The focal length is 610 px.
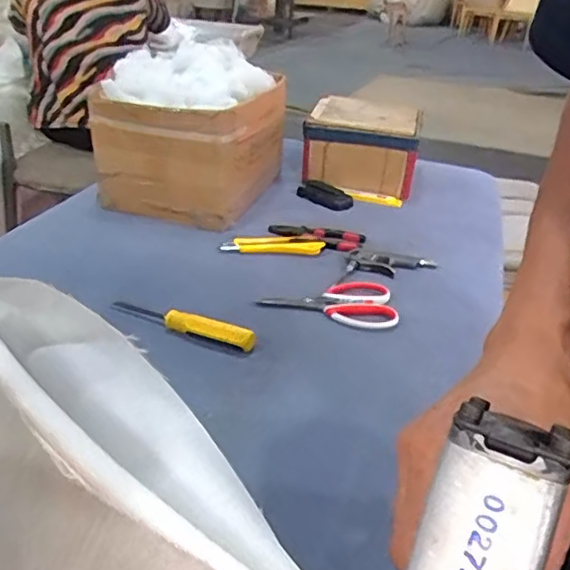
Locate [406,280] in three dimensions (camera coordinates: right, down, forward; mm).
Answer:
(179, -7, 893)

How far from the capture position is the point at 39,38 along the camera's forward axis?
178.3 centimetres

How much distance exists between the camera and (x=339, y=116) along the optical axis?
1161mm

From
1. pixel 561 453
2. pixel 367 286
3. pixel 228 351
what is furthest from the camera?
pixel 367 286

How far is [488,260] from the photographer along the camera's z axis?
0.980 m

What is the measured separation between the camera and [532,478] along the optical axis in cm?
19.8

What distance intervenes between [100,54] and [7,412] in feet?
6.128

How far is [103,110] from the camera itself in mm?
909

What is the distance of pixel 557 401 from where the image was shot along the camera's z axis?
0.266m

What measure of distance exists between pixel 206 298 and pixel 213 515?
0.575m

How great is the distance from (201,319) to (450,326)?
1.089 ft

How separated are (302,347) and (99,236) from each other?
0.386 m

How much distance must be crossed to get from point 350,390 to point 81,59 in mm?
1603

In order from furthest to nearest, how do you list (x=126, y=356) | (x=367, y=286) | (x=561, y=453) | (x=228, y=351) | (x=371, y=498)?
(x=367, y=286) → (x=228, y=351) → (x=371, y=498) → (x=126, y=356) → (x=561, y=453)

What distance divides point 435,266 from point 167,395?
0.654m

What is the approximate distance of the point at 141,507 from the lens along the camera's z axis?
28.2cm

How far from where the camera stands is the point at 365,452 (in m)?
0.599

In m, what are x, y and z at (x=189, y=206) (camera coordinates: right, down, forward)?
(-0.154, -0.128, 0.982)

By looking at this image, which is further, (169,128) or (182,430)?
(169,128)

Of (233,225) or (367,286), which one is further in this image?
(233,225)

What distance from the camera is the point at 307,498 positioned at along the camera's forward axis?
0.546 m

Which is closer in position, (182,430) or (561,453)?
(561,453)

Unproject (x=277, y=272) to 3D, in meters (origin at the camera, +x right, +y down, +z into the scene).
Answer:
(-0.011, -0.019, 0.908)
